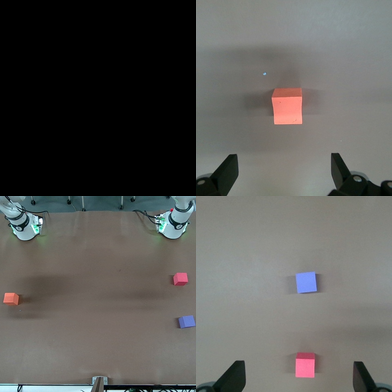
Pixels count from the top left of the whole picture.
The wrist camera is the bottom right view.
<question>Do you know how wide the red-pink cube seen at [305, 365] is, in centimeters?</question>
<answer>6.2 centimeters</answer>
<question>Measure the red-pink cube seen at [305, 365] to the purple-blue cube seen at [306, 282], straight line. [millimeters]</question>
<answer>264 millimeters</answer>
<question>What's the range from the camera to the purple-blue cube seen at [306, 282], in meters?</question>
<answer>0.568 meters</answer>
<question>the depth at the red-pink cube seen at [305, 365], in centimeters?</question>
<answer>58.4 centimeters</answer>
